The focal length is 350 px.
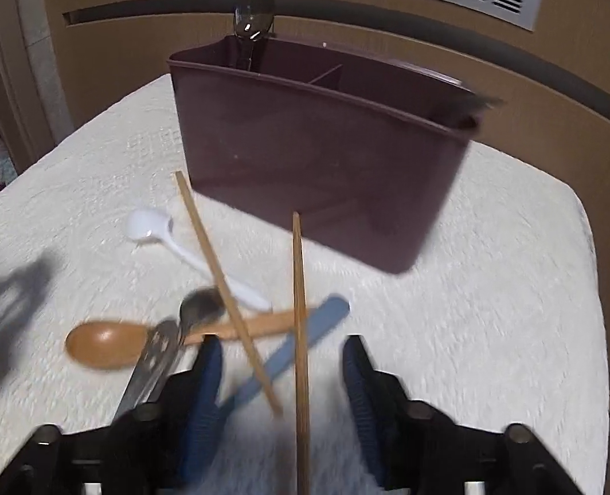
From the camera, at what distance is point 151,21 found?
0.407 m

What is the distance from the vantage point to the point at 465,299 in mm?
210

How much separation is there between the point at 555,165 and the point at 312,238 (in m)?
0.326

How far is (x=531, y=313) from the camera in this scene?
0.204m

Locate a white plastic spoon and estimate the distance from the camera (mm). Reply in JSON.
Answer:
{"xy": [154, 227], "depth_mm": 223}

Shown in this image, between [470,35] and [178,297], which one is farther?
[470,35]

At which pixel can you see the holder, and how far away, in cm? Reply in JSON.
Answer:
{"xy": [317, 161], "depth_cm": 18.9}

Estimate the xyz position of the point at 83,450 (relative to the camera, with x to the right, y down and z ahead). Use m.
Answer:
(-0.054, 0.050, 0.063)

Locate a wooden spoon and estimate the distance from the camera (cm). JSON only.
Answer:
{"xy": [106, 344], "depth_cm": 16.2}

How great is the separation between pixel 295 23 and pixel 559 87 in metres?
0.314

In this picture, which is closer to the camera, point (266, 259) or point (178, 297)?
point (178, 297)

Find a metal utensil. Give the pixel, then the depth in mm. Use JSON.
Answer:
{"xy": [157, 361], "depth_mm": 162}

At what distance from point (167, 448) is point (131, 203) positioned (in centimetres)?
22.3

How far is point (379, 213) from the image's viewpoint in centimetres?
19.4

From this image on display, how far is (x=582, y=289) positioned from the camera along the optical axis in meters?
0.221

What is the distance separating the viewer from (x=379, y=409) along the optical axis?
8.3 cm

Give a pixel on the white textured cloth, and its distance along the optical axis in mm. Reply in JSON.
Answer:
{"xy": [483, 350], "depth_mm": 185}

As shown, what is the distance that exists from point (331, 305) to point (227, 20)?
1.277 ft

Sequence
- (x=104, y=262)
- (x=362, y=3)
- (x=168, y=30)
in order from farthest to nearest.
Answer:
(x=168, y=30) → (x=362, y=3) → (x=104, y=262)

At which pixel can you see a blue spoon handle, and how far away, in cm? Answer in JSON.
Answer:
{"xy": [323, 321], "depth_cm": 18.9}

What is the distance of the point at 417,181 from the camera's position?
0.553 ft

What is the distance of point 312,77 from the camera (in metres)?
0.231

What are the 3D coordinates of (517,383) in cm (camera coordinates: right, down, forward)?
(12.7, 7.9, 17.0)
